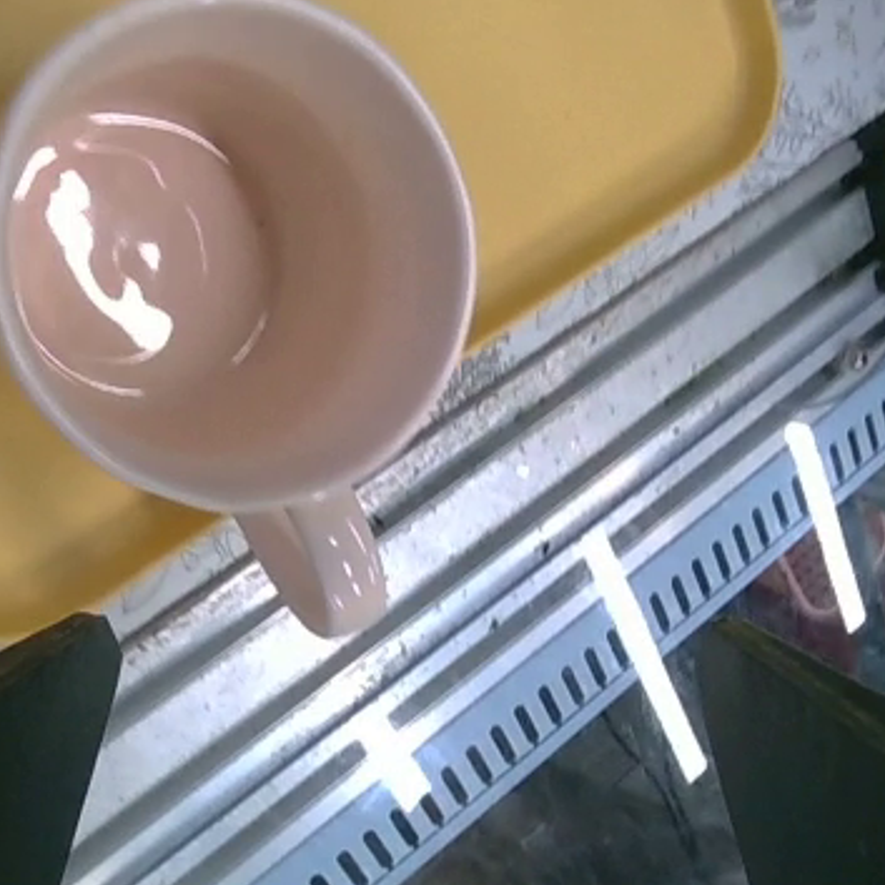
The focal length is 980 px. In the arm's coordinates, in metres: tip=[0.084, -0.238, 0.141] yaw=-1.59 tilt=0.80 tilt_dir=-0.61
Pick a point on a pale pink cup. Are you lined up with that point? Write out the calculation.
Pale pink cup: pixel (274, 445)
Going straight down, the gripper lands at: (237, 529)
Error right in the image ≈ 0.007 m
Error up in the image ≈ 0.019 m
Image right, in the arm's axes = (cos(yaw), sin(yaw)) = (cos(-1.59), sin(-1.59)) = (-0.019, -1.000)
Image up, in the arm's axes = (-sin(yaw), cos(yaw)) = (1.000, -0.019)
Move = error right × image right + error up × image up = 0.007 × (-0.019, -1.000) + 0.019 × (1.000, -0.019) = (0.019, -0.007) m
Goal = tip + move = (0.084, -0.238) + (0.019, -0.007) = (0.103, -0.245) m
Length of the move = √(0.019² + (-0.007)²) = 0.02025 m
Lined up (within 0.02 m)? 0.02025 ≥ 0.02, so no
